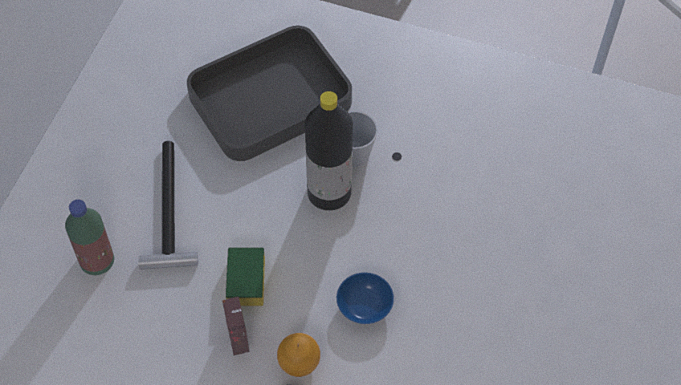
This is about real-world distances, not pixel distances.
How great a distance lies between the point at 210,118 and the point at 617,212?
0.83 m

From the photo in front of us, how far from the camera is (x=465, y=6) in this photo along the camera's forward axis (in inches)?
133.78

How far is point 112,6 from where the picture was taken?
11.128ft

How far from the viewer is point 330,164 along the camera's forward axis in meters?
2.11

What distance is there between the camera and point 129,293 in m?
2.15

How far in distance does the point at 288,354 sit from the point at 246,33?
0.80m

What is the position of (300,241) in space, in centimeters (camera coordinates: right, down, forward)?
(-7.7, 9.4, 221.1)

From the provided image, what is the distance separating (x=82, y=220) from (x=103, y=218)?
20.2cm

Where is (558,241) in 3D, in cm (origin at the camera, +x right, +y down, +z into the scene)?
(42.3, 9.4, 221.4)

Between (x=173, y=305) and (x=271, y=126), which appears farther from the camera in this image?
(x=271, y=126)

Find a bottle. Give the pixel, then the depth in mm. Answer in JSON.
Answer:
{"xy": [328, 154], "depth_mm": 2079}

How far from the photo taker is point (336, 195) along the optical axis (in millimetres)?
2203

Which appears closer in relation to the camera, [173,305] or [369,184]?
[173,305]

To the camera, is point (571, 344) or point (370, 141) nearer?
point (571, 344)

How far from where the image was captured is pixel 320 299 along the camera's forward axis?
2.15 metres

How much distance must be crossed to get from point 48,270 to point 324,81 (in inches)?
27.16

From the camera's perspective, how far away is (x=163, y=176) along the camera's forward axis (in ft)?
7.42

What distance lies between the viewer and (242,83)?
2.41m
